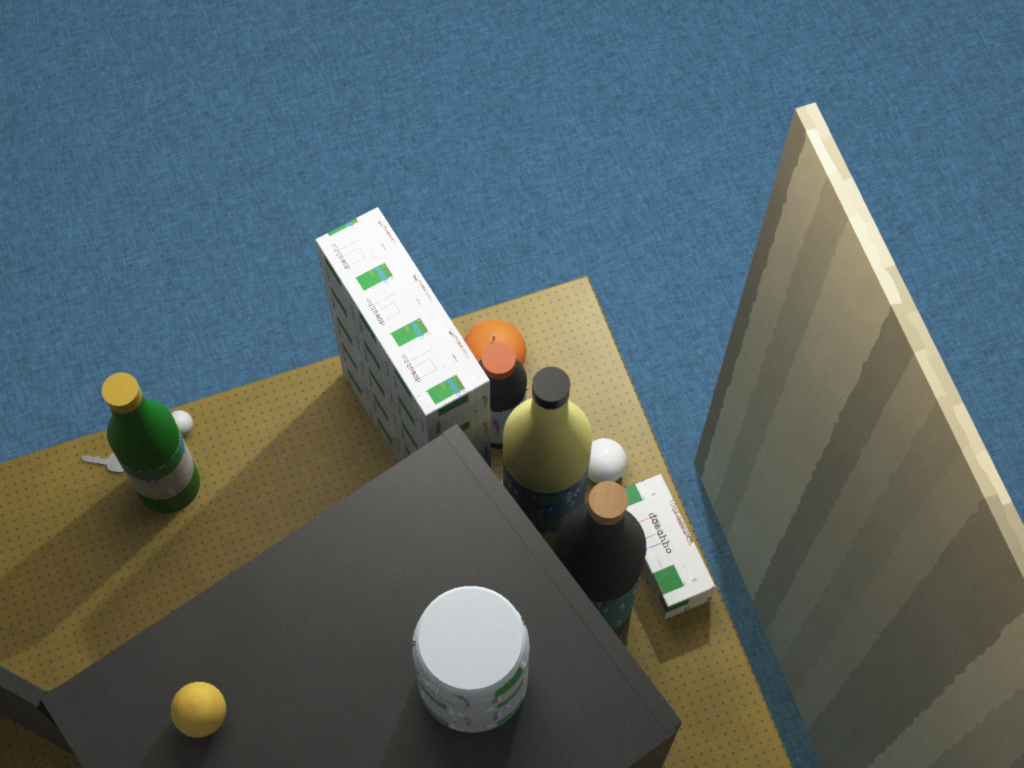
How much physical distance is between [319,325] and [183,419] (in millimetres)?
889

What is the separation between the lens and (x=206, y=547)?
1651mm

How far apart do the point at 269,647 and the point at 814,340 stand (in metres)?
0.709

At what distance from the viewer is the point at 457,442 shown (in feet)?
4.564

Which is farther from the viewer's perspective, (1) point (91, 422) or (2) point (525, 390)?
(1) point (91, 422)

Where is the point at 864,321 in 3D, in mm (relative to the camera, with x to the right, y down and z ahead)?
(324, -57, 1622)

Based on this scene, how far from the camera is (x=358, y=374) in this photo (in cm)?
163.0

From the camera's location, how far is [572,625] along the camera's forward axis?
133.4 centimetres

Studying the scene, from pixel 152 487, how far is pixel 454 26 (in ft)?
4.435

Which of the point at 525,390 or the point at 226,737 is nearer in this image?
the point at 226,737

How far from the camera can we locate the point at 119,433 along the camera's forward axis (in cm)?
151.4

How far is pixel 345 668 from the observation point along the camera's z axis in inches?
51.99

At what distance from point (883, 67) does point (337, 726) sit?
175.7cm

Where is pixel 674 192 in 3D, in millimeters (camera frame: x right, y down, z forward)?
(243, -287, 2645)

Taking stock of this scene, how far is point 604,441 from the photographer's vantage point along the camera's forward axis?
1654 millimetres

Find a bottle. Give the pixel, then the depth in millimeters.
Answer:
(604, 552), 1412 millimeters

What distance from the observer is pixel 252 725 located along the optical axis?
1304mm

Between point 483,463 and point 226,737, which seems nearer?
point 226,737
